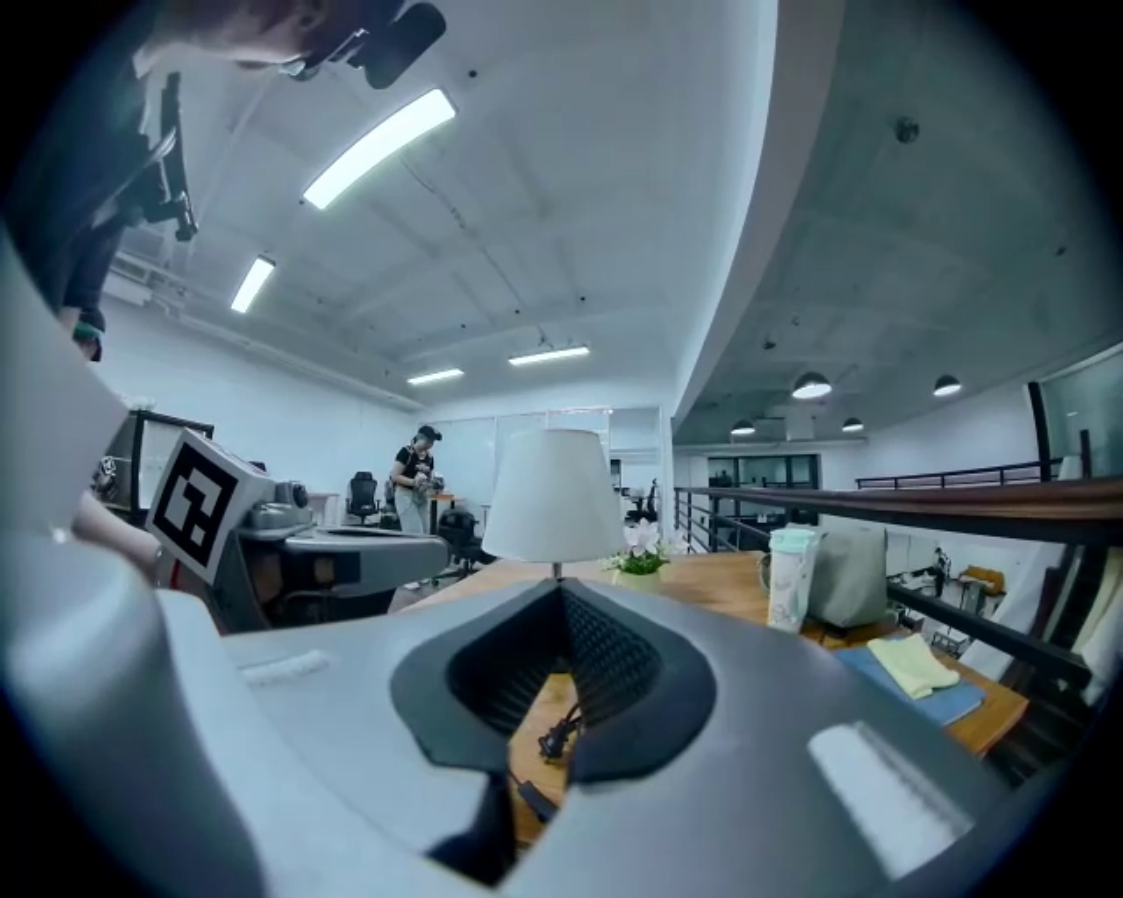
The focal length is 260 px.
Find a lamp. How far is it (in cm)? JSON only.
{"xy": [551, 495], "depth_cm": 31.2}
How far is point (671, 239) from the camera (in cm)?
227.9
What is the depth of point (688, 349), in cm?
261.5
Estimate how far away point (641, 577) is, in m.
0.548
